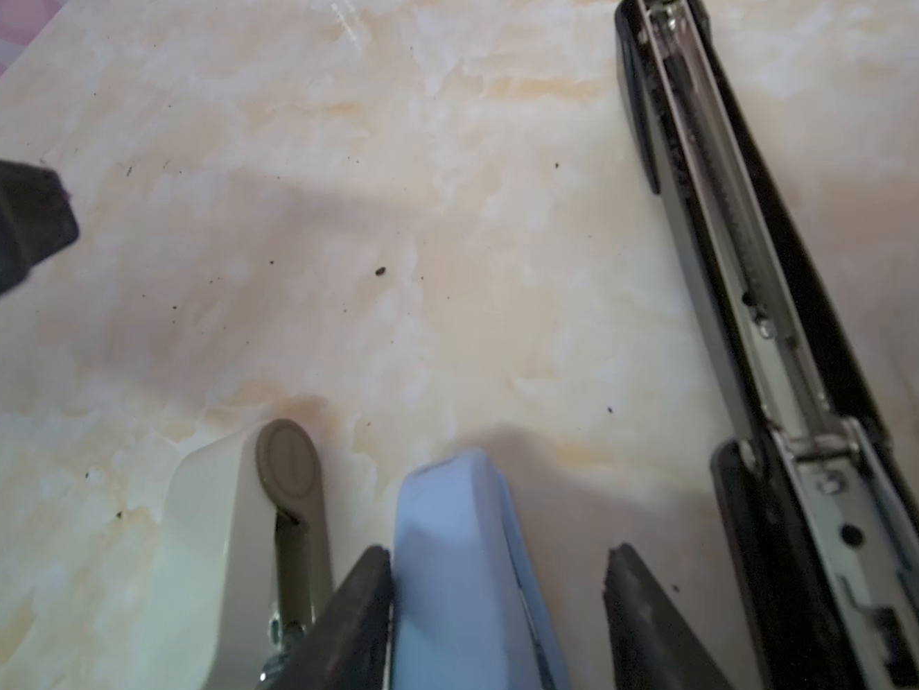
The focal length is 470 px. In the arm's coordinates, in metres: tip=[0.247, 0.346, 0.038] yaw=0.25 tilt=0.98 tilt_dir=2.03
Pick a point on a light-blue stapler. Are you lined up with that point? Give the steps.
Light-blue stapler: pixel (461, 609)
Spot straight below the gripper: (492, 571)
Gap right in the image ≈ -0.002 m
Gap up in the image ≈ -0.006 m
Image right, in the arm's axes = (cos(yaw), sin(yaw)) = (cos(0.25), sin(0.25)) = (0.969, 0.247)
Image up, in the arm's axes = (-sin(yaw), cos(yaw)) = (-0.247, 0.969)
Move = gap right × image right + gap up × image up = -0.002 × (0.969, 0.247) + (-0.006) × (-0.247, 0.969) = (0.000, -0.006) m
Target = tip + move = (0.247, 0.346) + (0.000, -0.006) = (0.247, 0.340) m
Length of the move = √(0.000² + (-0.006)²) = 0.006 m
Lined up (within 0.02 m)? 0.006 < 0.02, so yes
